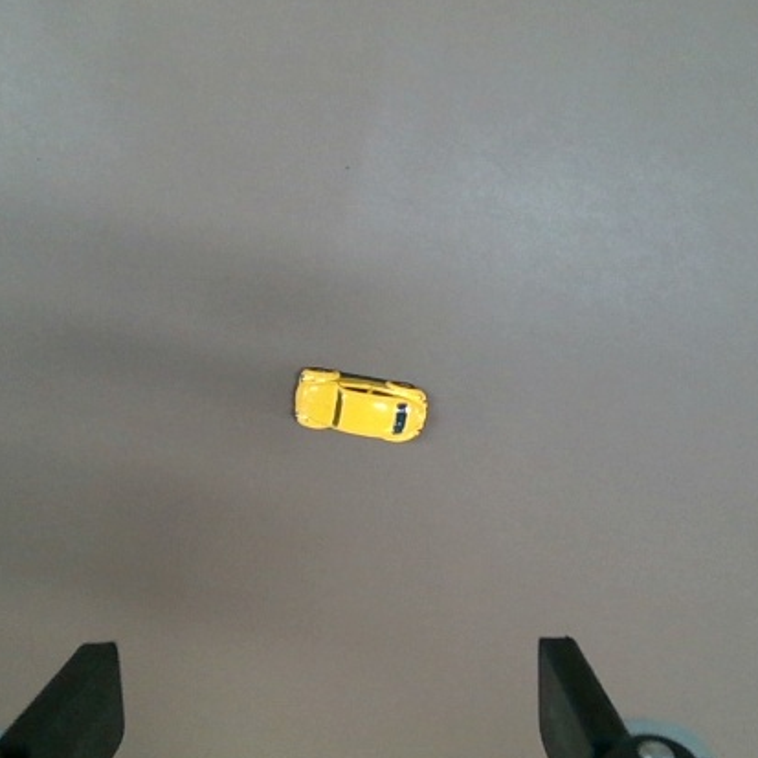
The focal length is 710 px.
Input: how far r the fingers from the yellow beetle car
In centimeters, please.
Output: Roughly 39.0 cm
